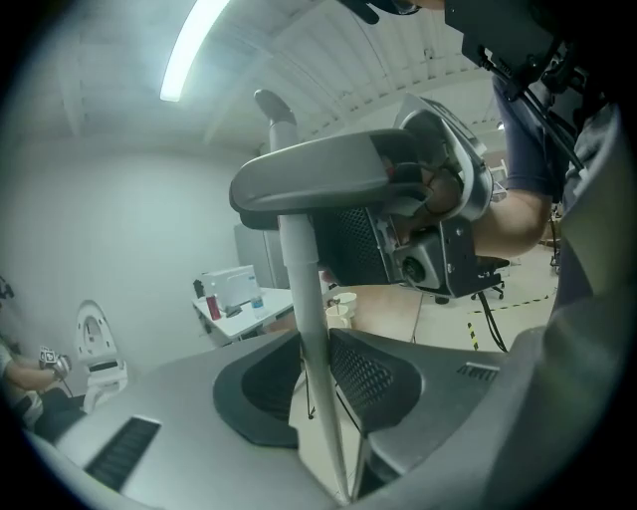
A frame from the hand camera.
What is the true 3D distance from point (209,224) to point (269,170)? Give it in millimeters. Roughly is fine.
1883 millimeters
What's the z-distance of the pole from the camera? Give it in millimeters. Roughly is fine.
84 millimeters
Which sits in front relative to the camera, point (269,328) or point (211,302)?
point (269,328)
